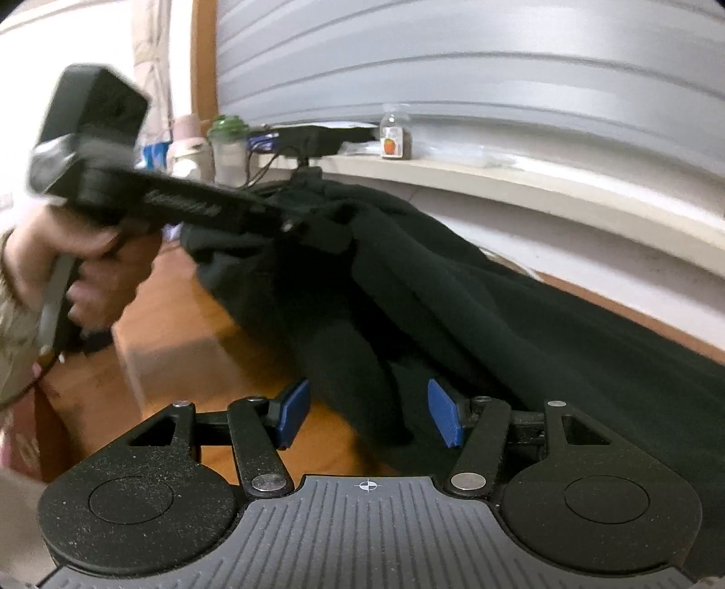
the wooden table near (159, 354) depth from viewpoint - 25.6cm.
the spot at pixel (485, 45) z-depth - 35.4cm.
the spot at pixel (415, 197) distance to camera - 49.9cm.
